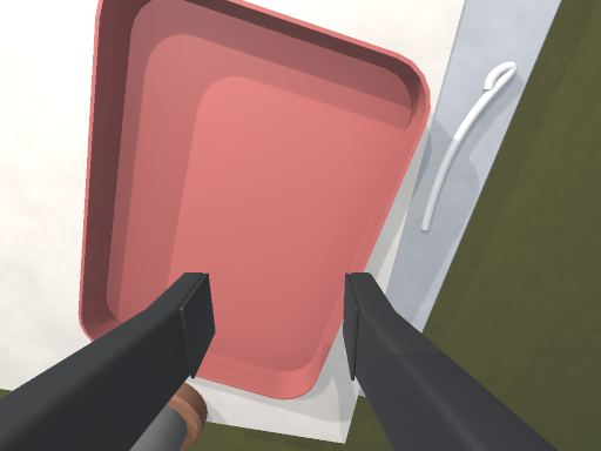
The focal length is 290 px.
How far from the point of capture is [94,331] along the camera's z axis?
252 mm

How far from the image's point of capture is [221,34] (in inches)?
7.71

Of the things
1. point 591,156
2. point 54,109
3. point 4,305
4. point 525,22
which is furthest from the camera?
point 591,156

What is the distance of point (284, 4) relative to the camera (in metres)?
0.191

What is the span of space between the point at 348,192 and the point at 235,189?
0.295 ft

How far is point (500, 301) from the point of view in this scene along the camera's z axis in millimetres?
1006

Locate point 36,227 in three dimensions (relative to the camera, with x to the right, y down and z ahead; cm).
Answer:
(-23.4, 0.2, 25.4)

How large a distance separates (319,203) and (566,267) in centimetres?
114.1

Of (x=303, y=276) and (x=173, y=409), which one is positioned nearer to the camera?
(x=303, y=276)

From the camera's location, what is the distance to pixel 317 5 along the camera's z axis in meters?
0.190

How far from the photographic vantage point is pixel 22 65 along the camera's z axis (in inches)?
8.36

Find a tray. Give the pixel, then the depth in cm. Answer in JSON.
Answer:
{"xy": [241, 175], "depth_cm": 22.6}

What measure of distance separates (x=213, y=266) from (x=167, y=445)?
6.77 inches

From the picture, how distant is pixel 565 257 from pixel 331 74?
1.148 meters

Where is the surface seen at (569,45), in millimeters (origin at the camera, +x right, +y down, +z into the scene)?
(713, -477, 757)

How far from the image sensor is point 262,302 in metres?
0.262

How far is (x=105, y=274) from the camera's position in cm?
25.7

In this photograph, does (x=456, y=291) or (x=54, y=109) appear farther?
(x=456, y=291)
